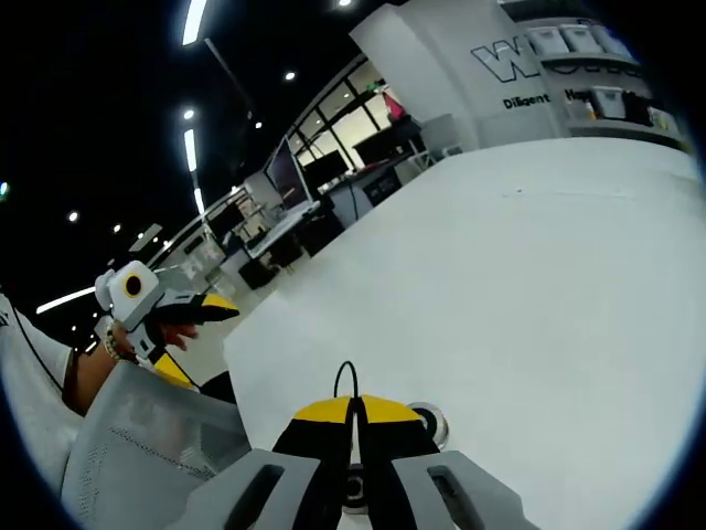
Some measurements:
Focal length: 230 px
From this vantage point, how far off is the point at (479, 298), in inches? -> 8.7 in
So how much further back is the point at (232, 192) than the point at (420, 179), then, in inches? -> 151.7 in
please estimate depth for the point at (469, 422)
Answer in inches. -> 5.1 in
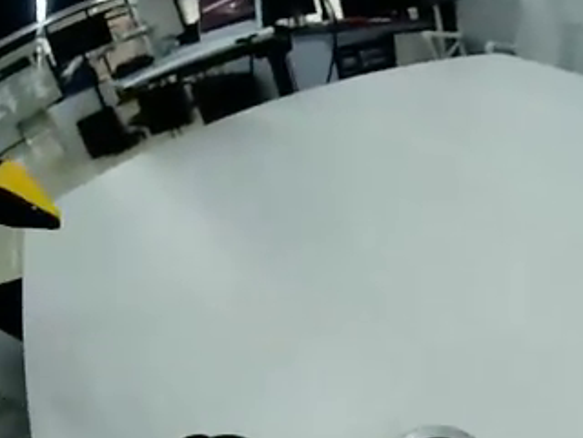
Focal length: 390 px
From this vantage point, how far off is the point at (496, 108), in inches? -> 18.2 in
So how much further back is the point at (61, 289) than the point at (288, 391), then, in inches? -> 4.1 in
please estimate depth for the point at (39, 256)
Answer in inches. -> 12.7 in
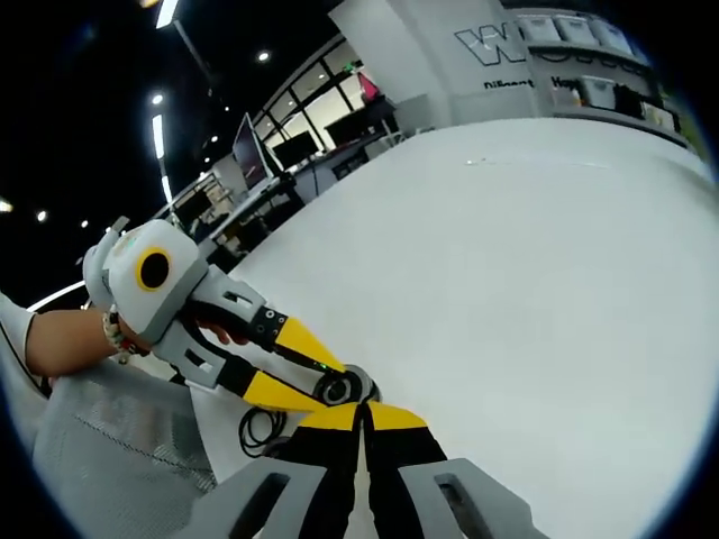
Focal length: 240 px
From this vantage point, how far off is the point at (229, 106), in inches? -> 107.2 in
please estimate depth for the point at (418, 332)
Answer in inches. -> 6.4 in
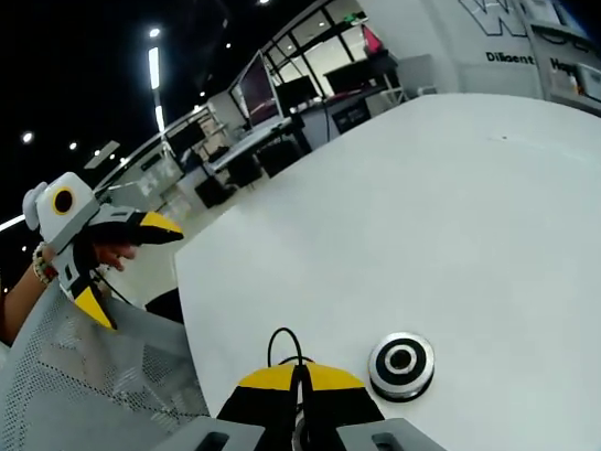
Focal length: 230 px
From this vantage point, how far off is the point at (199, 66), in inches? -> 128.3 in
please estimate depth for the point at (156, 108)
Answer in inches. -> 141.9 in
